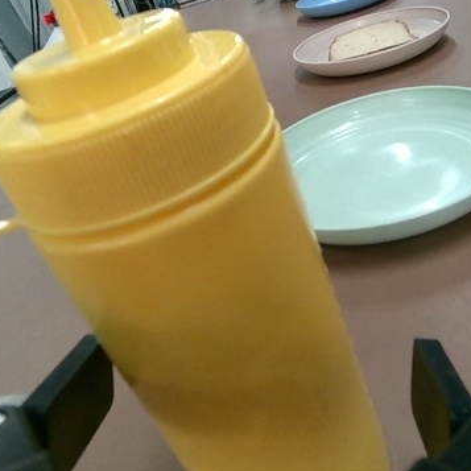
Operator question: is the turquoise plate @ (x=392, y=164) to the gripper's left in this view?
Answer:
no
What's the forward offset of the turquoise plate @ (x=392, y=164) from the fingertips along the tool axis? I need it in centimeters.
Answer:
roughly 21.5cm
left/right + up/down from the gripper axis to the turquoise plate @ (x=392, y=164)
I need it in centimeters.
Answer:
8.0cm right / 3.4cm up
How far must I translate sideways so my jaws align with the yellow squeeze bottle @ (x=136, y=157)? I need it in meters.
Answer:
0.019m left
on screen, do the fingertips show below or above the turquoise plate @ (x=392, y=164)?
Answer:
below
